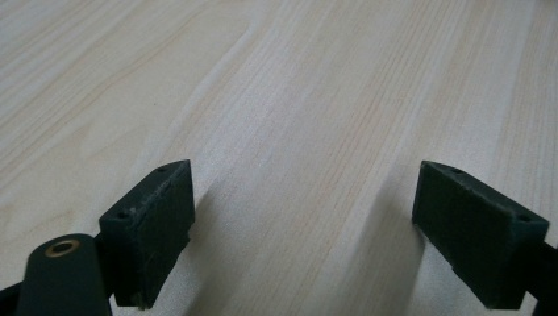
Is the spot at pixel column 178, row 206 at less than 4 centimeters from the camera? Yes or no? No
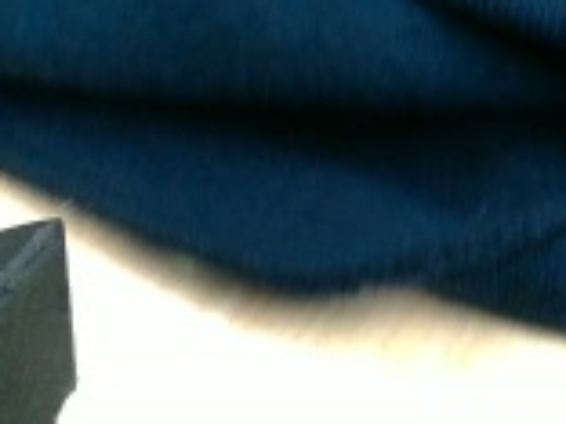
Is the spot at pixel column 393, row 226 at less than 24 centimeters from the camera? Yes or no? Yes
